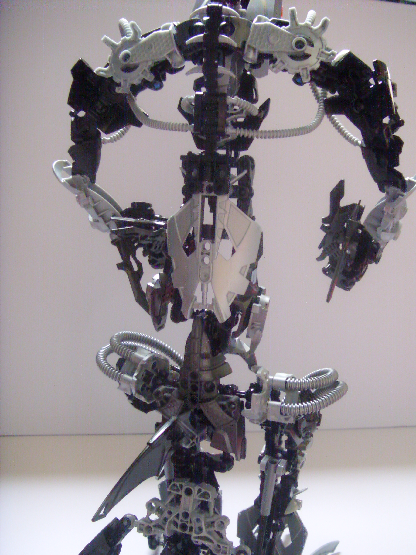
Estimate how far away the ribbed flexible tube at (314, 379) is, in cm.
36.7
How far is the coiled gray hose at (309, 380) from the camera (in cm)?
36.7
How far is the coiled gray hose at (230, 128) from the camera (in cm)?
33.0
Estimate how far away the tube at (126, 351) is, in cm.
37.2
